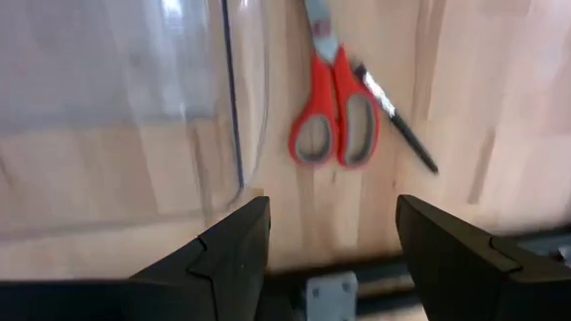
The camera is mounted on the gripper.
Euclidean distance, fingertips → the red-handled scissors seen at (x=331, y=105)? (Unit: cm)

about 15.1 cm

